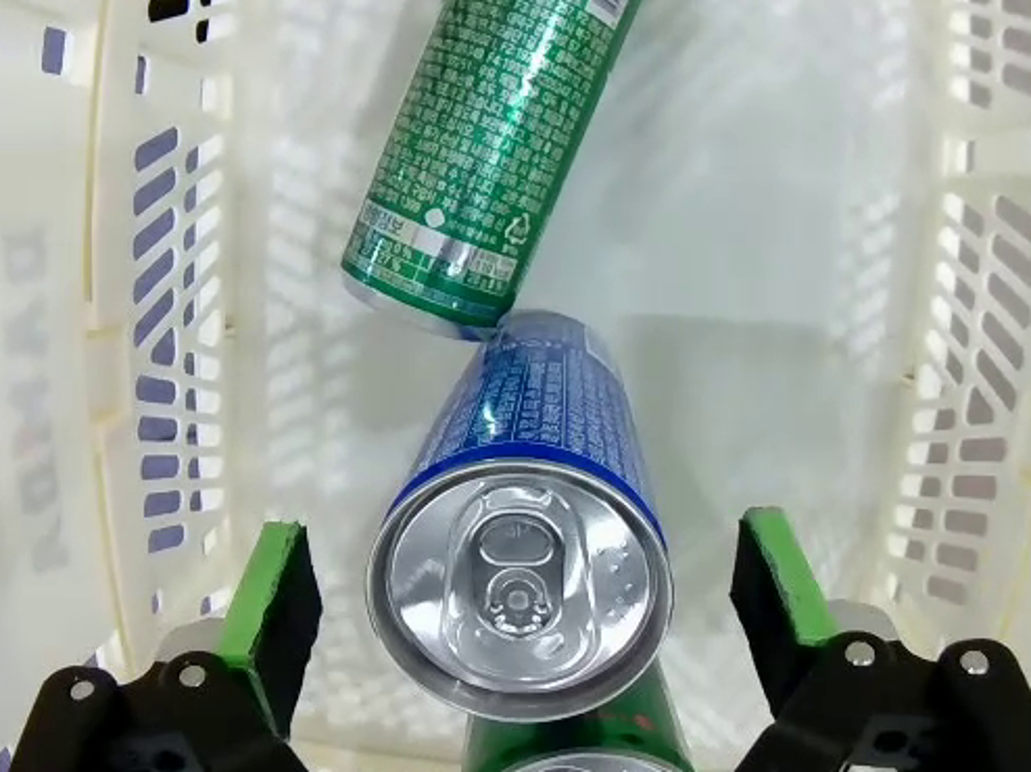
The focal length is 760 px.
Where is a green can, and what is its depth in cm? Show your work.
Location: (501, 82)
Edge pixels: (422, 58), (586, 128)
Span in pixels = sqrt((586 - 422)^2 + (128 - 58)^2) = 178 px
Real span: about 4.8 cm
Depth = focal length * real span / span in pixels = 760 * 4.8 / 178 = 20.5 cm
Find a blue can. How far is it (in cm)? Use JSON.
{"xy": [518, 572], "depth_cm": 12.0}
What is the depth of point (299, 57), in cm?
23.2
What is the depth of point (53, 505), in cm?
14.1
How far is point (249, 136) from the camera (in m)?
0.23
